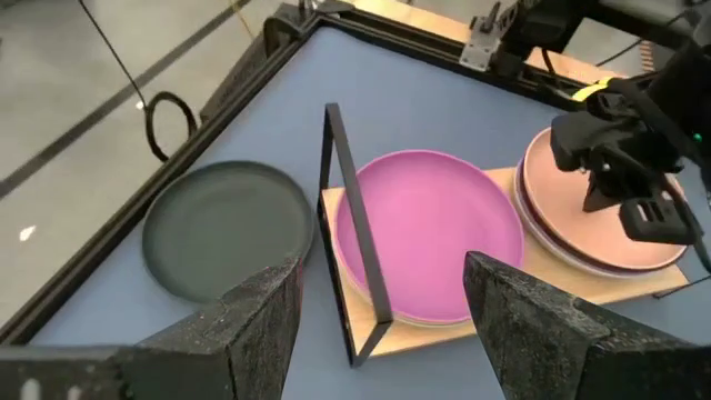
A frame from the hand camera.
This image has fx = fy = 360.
<question>What's the straight distance from point column 574, row 90 over to point column 549, row 122?
1: 9 centimeters
2: 5 centimeters</question>
<answer>1</answer>
<question>is point column 511, row 156 closer than 30 centimeters to the camera
1: Yes
2: No</question>
<answer>2</answer>
<question>Camera-wise, point column 48, row 28 or point column 574, row 90, which is closer?
1: point column 48, row 28
2: point column 574, row 90</question>
<answer>2</answer>
<question>Estimate the true distance between point column 511, row 156 and point column 277, row 172.
1: 19 centimeters
2: 37 centimeters
3: 5 centimeters
4: 10 centimeters</question>
<answer>2</answer>
<question>For my depth test, please say which of point column 190, row 27 and point column 277, row 172 is the farther object.
1: point column 277, row 172
2: point column 190, row 27</question>
<answer>2</answer>
